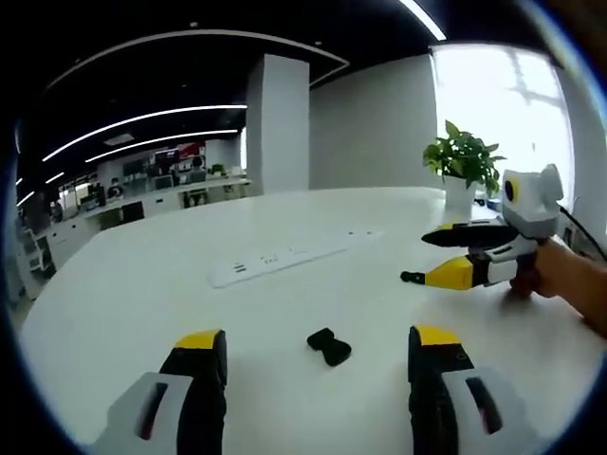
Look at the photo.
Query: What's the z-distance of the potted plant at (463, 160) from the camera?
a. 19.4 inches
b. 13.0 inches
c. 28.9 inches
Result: a
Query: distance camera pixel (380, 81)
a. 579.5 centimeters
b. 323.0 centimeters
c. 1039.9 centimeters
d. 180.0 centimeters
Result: d
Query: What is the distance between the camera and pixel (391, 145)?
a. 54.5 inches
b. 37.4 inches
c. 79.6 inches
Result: c
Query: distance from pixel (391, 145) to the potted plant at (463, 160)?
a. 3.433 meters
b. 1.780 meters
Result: b
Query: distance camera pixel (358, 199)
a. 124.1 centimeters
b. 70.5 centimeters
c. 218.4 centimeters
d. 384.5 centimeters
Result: b
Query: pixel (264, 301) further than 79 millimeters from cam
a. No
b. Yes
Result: b
